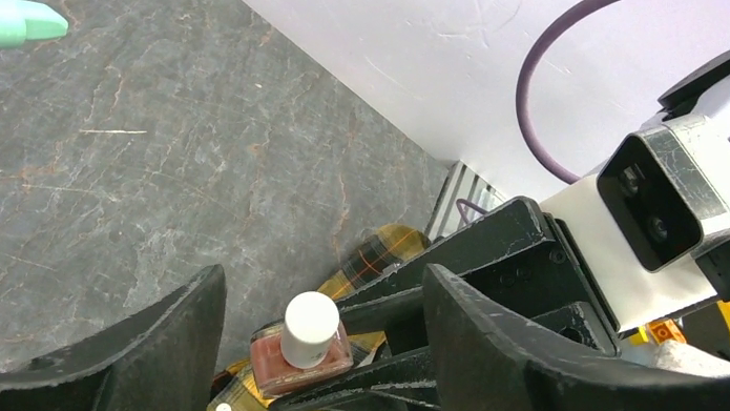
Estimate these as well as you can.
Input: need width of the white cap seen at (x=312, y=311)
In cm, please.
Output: 1.4
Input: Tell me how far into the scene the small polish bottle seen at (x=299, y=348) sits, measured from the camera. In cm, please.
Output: 13.6
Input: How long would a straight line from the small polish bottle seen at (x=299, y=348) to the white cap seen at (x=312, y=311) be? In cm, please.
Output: 1.4
